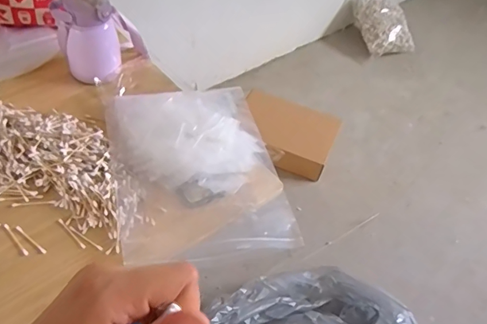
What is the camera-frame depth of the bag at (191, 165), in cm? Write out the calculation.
Opposite edges: (118, 231), (300, 231)
Real size across the view ~ 31.9 cm
Size in the image = 300 - 118 = 182 px
Focal length ~ 440 px
Distance = focal length * real size / size in the image = 440 * 31.9 / 182 = 77.1 cm
